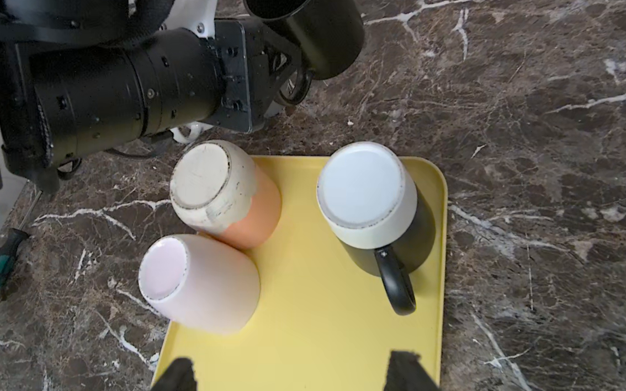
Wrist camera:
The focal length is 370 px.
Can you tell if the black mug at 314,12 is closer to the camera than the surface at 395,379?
No

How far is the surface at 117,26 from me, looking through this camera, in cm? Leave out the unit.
15.4

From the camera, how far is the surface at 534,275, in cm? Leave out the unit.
31.4

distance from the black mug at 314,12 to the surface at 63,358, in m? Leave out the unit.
0.475

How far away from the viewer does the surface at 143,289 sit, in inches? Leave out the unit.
12.3

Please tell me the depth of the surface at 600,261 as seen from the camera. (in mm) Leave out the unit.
303

